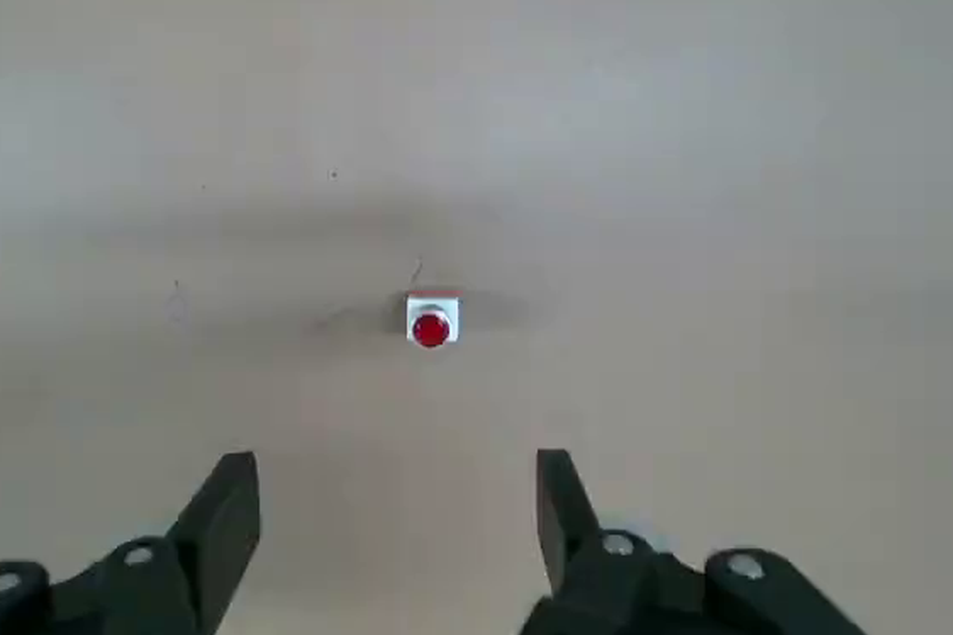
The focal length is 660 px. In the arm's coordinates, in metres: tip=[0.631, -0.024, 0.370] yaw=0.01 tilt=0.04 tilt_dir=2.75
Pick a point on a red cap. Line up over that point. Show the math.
Red cap: at (431, 325)
Spot straight below the gripper: (446, 262)
Error right in the image ≈ -0.008 m
Error up in the image ≈ -0.033 m
Image right, in the arm's axes = (cos(yaw), sin(yaw)) = (cos(0.01), sin(0.01)) = (1.000, 0.010)
Image up, in the arm's axes = (-sin(yaw), cos(yaw)) = (-0.010, 1.000)
Move = error right × image right + error up × image up = -0.008 × (1.000, 0.010) + (-0.033) × (-0.010, 1.000) = (-0.008, -0.033) m
Goal = tip + move = (0.631, -0.024) + (-0.008, -0.033) = (0.623, -0.057) m
Length of the move = √((-0.008)² + (-0.033)²) = 0.034 m
Lined up already (within 0.02 m)? 0.034 ≥ 0.02, so no
